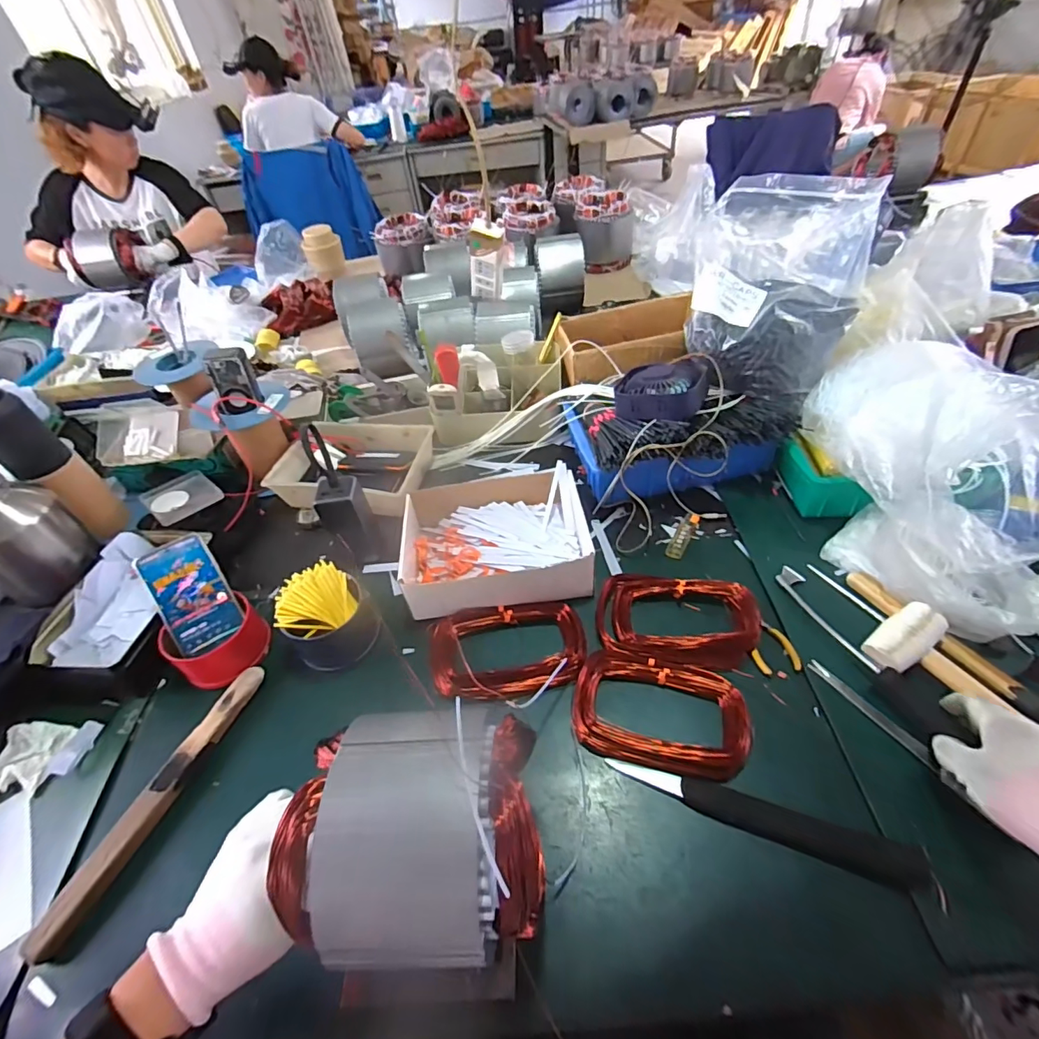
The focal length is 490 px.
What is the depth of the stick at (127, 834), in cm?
51.0
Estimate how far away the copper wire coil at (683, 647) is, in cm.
59.1
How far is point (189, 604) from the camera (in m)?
0.60
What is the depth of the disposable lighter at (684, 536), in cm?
69.1
